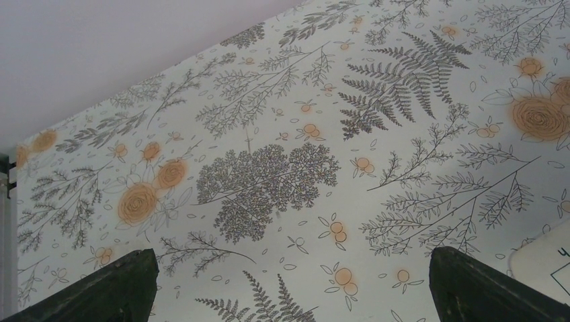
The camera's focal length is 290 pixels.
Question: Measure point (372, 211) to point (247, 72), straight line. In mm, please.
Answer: approx 200 millimetres

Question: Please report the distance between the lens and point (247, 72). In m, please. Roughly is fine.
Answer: The depth is 0.32 metres.

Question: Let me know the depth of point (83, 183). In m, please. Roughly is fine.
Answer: That's 0.29 metres.

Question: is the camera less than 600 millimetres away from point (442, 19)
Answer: Yes.

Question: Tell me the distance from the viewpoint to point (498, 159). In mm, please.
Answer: Its depth is about 234 millimetres.

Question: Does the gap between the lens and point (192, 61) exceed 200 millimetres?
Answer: Yes.

